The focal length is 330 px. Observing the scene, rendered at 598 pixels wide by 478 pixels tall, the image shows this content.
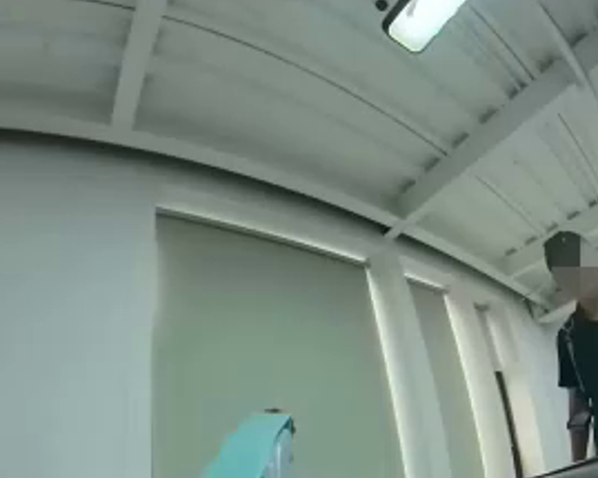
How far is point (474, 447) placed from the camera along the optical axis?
2114mm

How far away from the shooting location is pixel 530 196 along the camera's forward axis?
275.6 cm

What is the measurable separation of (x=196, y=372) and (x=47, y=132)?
139.0 cm

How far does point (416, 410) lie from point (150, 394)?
158.7cm

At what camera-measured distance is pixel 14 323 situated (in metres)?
0.922

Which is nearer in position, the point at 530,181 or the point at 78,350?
the point at 78,350

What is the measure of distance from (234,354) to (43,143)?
1488mm

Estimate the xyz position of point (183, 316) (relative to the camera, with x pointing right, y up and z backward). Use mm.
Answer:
(-543, -348, -1496)

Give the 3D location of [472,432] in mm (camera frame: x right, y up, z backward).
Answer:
(1403, -1360, -2196)

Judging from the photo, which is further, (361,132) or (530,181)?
(530,181)

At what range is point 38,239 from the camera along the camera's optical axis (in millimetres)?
1184

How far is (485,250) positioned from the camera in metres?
3.245

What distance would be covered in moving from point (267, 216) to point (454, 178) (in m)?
1.238

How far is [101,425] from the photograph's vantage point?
34.04 inches

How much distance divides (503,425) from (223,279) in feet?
8.257

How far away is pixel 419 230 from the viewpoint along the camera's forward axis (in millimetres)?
2609

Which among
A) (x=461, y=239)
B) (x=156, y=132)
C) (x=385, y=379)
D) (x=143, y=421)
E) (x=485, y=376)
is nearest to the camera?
(x=143, y=421)

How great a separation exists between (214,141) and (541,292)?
13.493 ft

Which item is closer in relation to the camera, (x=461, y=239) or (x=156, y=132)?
(x=156, y=132)

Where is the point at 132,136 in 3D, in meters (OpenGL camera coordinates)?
(-0.795, 0.552, -1.619)

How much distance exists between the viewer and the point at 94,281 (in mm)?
1197

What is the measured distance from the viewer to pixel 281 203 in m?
2.144

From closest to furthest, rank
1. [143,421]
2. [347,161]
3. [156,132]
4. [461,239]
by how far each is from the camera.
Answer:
[143,421] < [156,132] < [347,161] < [461,239]
